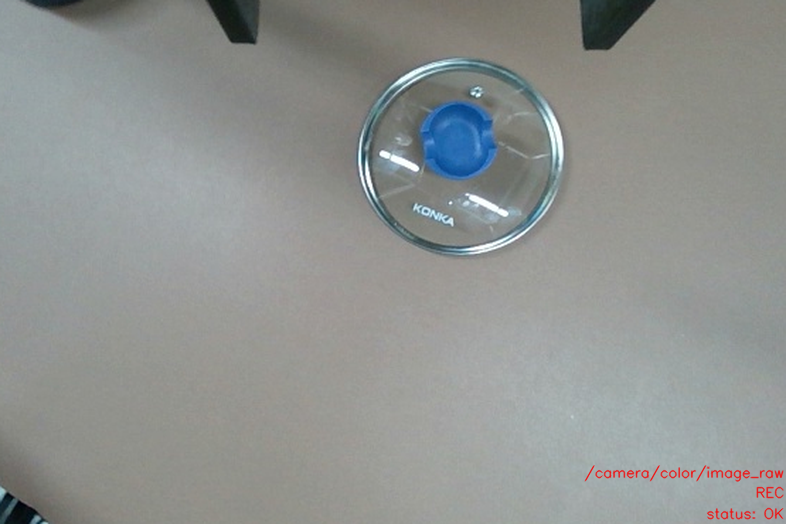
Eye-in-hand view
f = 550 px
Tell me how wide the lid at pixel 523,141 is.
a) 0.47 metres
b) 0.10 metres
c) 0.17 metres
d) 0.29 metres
c
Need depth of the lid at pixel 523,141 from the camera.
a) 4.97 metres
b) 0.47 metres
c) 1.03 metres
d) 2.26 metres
b
